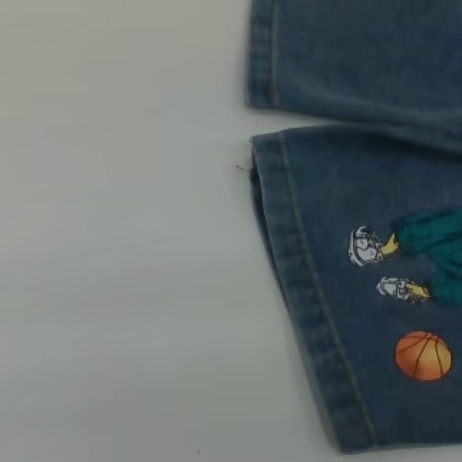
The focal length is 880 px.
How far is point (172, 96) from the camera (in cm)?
51.5
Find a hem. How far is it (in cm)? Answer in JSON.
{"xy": [271, 180], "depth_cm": 47.2}
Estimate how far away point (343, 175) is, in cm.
47.1
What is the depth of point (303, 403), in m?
0.41
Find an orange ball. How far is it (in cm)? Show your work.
Location: (421, 352)
Endpoints: (395, 356), (451, 356)
Span in pixels = 451 − 395 = 56 px
Physical span ≈ 2.6 cm
Depth = focal length × physical span ÷ span in pixels = 880 × 2.6 ÷ 56 = 40.9 cm
